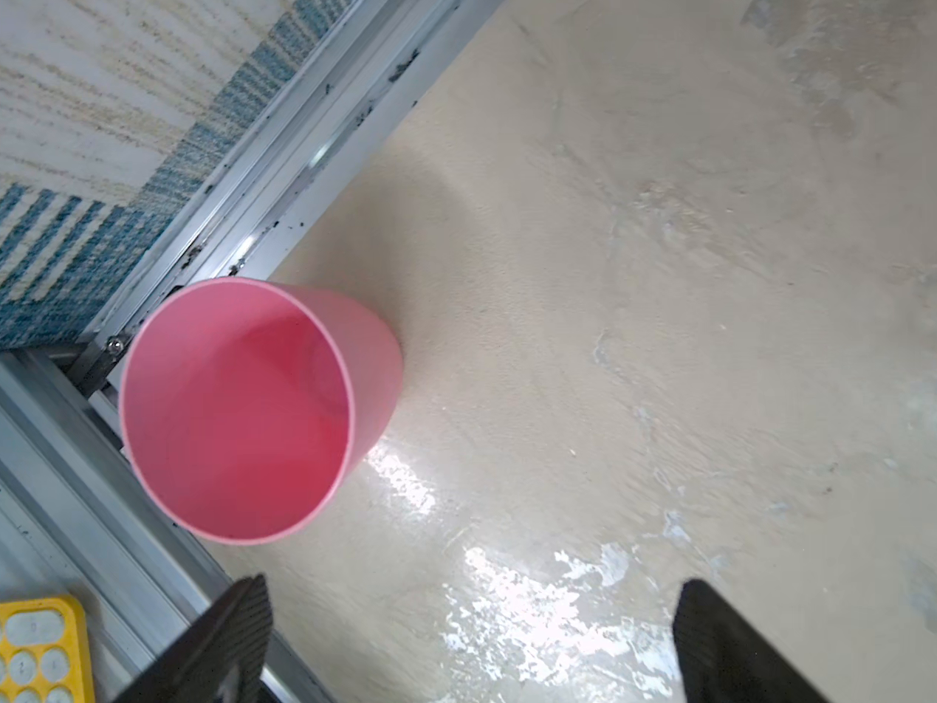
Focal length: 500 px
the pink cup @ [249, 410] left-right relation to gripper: Left.
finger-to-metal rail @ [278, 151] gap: 275 mm.
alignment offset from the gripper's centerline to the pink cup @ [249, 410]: Left: 97 mm / down: 39 mm.
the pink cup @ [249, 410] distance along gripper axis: 113 mm.
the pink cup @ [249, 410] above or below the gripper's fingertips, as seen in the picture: Above.
